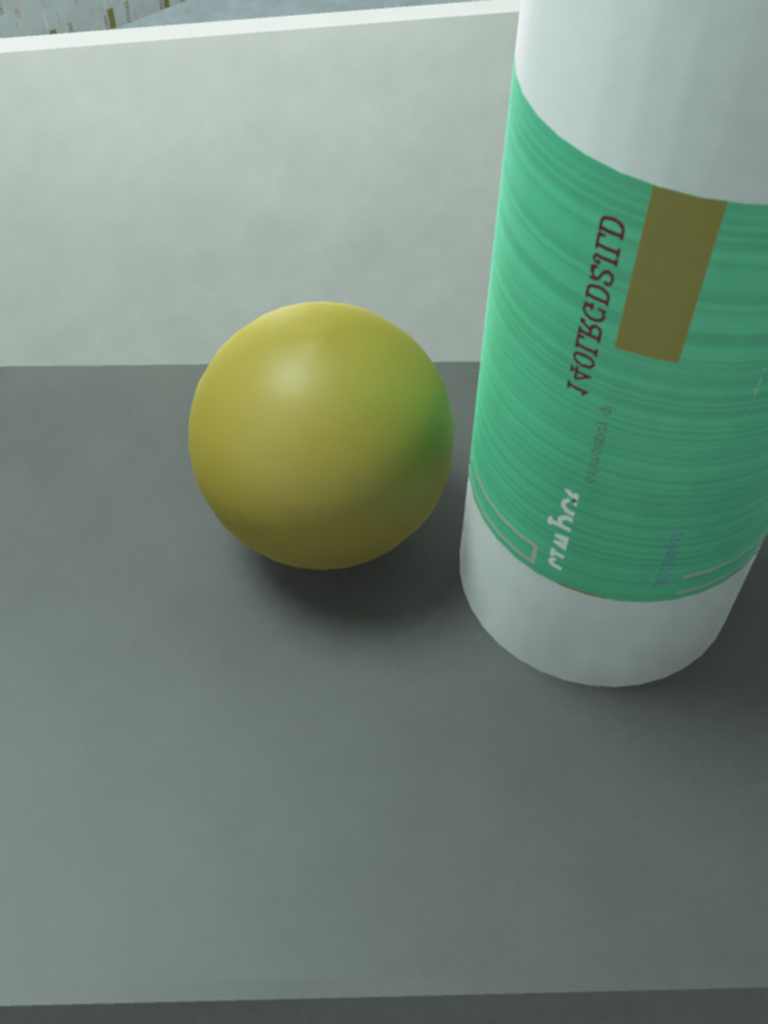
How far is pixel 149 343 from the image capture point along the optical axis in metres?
1.052

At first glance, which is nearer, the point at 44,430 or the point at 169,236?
the point at 44,430

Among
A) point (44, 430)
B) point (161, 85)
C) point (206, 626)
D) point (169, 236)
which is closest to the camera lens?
point (206, 626)

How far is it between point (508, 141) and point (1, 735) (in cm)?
18.8

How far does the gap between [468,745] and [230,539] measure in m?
0.091

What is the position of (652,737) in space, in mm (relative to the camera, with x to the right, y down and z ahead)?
(68, 57, 277)

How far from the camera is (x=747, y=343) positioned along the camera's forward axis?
0.190 meters

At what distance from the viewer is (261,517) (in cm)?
26.7

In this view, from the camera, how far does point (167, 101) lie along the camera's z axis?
2.827 ft

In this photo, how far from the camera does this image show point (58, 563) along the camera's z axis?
30.8 cm

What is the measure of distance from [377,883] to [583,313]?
0.139m

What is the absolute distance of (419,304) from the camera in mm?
1074

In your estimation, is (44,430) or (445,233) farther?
(445,233)

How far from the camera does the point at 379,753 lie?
27.3cm

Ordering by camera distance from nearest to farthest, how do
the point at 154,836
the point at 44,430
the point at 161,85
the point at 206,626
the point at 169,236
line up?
the point at 154,836, the point at 206,626, the point at 44,430, the point at 161,85, the point at 169,236

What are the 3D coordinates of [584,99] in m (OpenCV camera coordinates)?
(0.031, -0.064, 0.170)

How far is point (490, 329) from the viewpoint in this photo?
232 millimetres

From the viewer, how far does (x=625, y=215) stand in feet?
0.581

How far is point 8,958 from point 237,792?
0.201 ft

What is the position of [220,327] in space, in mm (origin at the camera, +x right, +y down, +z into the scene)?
(-157, -177, 1052)

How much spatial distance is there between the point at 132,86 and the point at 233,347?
0.662 m

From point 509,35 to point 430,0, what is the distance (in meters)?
2.583
